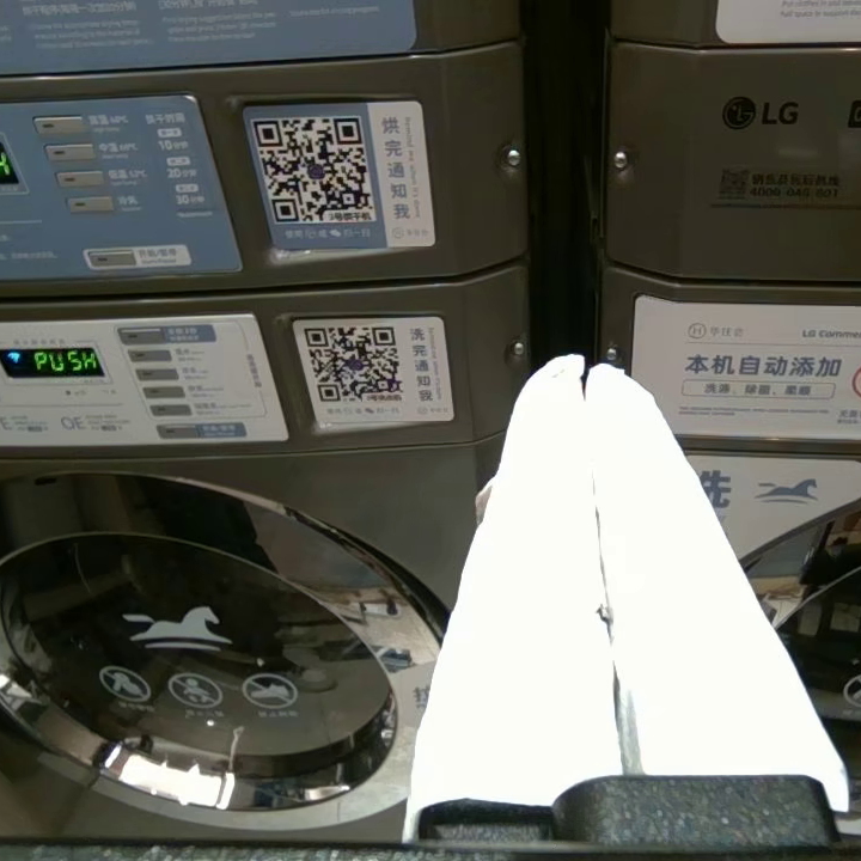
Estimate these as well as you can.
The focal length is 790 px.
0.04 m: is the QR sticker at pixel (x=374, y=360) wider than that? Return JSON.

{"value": true}

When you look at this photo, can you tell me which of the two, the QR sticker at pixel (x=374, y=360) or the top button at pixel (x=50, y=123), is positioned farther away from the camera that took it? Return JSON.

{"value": "QR sticker"}

